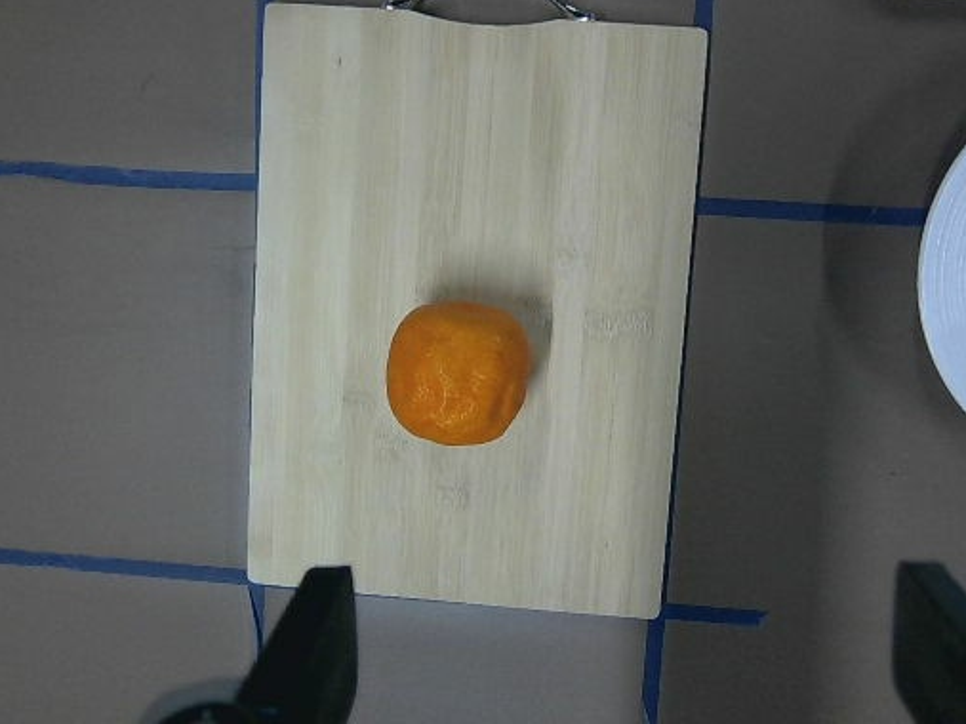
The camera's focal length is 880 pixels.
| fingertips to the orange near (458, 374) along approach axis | 274 mm |
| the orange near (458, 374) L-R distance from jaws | left: 57 mm |
